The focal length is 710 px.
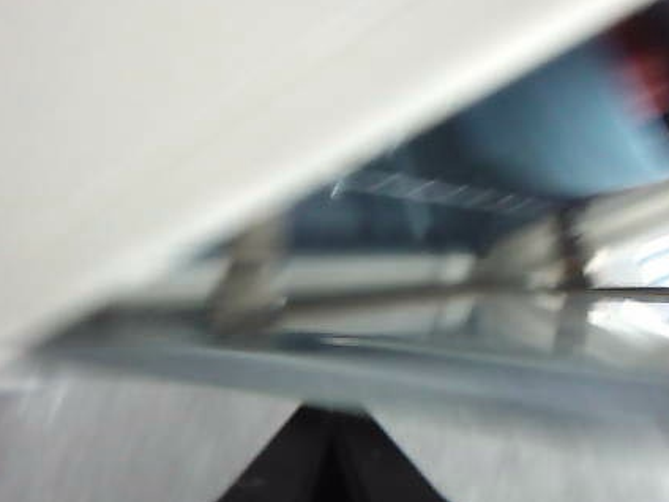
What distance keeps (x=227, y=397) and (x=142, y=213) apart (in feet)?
0.509

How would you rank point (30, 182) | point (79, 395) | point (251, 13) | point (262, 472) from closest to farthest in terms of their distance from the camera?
point (262, 472) → point (251, 13) → point (30, 182) → point (79, 395)

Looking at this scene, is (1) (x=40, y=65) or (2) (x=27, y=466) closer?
(1) (x=40, y=65)

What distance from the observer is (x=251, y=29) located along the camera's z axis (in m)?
0.116

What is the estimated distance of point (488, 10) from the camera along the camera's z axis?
98mm

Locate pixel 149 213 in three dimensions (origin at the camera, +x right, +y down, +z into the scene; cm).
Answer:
(-3.2, -0.6, 12.4)

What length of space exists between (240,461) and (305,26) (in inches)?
7.42

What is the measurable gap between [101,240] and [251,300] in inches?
4.15

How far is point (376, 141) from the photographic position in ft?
0.353

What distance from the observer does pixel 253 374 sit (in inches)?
5.55

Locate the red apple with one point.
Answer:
(641,52)

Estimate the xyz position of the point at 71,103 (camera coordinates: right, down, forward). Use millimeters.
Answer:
(-49, -27, 133)

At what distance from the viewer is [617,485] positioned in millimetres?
566

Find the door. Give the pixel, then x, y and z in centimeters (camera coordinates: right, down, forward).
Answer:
(131, 59), at (-3.6, -3.4, 12.7)

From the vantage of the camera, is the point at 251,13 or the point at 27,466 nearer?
the point at 251,13

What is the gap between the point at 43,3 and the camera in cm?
13.7

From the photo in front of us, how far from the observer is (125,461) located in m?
0.223

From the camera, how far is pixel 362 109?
0.351 ft

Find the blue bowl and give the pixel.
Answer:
(556, 130)

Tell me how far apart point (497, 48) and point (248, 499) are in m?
0.067
